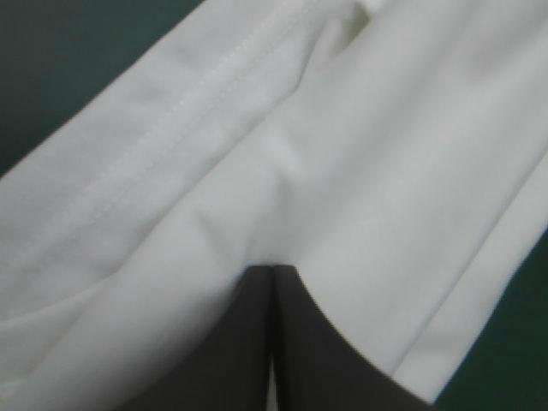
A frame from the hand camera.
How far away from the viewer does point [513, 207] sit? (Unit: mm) 163 millimeters
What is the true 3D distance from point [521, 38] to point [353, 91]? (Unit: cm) 7.5 centimeters
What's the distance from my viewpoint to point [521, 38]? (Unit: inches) 6.1 inches
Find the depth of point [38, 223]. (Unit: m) 0.098 meters
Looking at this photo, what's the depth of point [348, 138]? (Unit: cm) 12.7 centimeters
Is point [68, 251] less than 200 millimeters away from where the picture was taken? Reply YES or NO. YES
